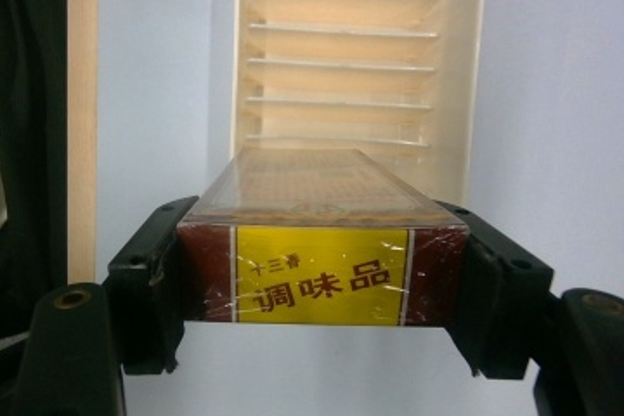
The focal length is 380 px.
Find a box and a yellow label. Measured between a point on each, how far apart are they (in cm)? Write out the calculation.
Box: pixel (321, 247), depth ~ 6.5 cm
Yellow label: pixel (319, 274), depth ~ 6.7 cm
Gap in the image plane ~ 0.5 cm
Depth gap = 6.7 - 6.5 = 0.2 cm
Straight-line distance = sqrt(gap in the image plane**2 + depth gap**2) = sqrt(0.5**2 + 0.2**2) = 0.5 cm
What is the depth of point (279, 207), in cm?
8.0
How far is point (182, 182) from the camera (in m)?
0.313
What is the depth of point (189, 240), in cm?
6.9
